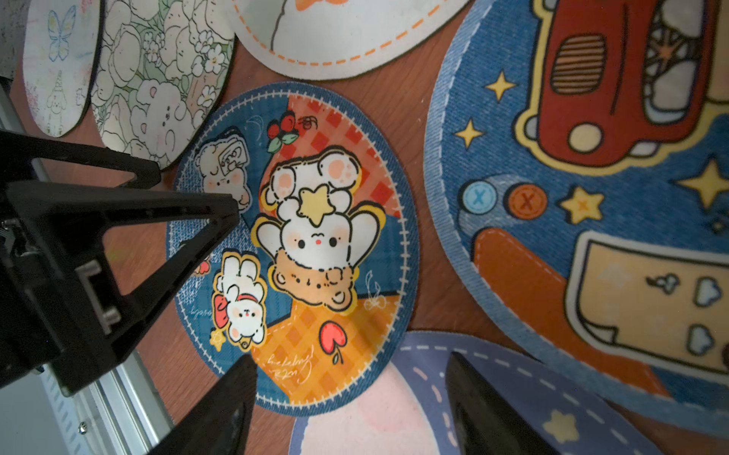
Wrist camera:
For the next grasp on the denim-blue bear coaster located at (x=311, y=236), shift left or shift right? left
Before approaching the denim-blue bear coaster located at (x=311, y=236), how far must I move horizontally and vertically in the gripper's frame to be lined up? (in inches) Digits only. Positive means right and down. [-0.9, -0.9]
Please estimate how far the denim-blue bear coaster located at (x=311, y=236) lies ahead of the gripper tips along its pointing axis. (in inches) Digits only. 2.2
